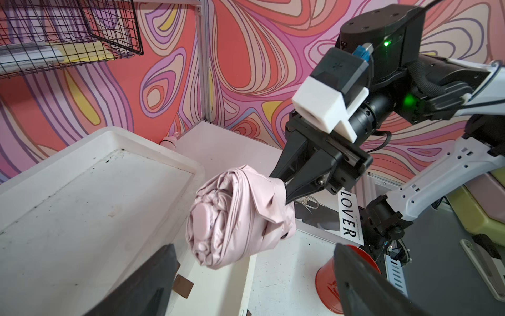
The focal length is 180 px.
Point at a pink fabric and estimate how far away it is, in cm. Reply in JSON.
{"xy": [232, 215], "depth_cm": 13.0}
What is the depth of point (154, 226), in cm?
23.4
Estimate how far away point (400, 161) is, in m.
0.691
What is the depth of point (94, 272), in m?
0.190
